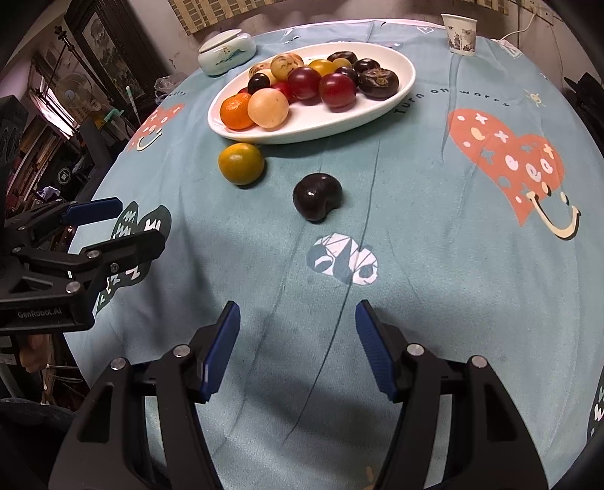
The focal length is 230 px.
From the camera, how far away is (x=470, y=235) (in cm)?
13.0

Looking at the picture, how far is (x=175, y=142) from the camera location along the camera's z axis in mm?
288

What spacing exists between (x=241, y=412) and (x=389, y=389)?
10.9cm

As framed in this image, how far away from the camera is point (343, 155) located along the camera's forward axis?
0.185m

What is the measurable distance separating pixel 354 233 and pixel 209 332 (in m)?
0.112

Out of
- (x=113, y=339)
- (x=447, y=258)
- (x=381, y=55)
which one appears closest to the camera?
(x=447, y=258)

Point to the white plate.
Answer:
(406, 81)

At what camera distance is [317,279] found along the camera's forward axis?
15.0 centimetres

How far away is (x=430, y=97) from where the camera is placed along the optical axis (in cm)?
19.4

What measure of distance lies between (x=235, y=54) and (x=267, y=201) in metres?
0.412

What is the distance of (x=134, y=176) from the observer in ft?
0.949

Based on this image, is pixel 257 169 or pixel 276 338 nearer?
pixel 276 338

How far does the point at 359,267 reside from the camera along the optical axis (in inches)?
5.76

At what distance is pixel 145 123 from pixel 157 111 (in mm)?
40

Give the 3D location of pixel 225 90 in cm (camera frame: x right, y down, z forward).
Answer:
(-10.6, -22.3, 26.5)

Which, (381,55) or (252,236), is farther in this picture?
(381,55)

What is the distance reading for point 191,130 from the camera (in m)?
0.287

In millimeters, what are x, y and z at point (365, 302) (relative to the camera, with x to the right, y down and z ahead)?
(33, 28, 110)
